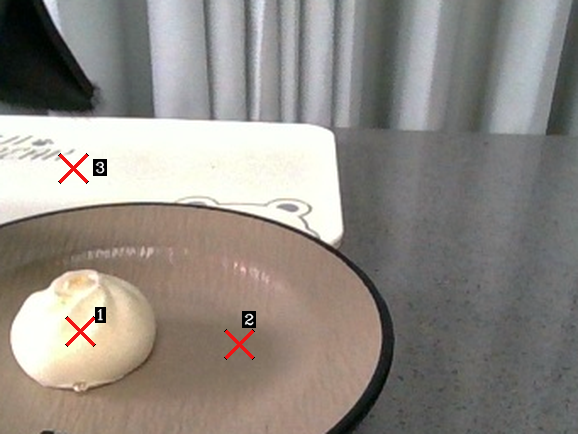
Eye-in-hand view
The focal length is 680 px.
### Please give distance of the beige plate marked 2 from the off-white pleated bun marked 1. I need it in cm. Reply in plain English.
Best guess: 7 cm.

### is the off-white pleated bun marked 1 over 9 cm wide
no

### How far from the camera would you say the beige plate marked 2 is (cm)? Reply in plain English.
The beige plate marked 2 sits about 31 cm away.

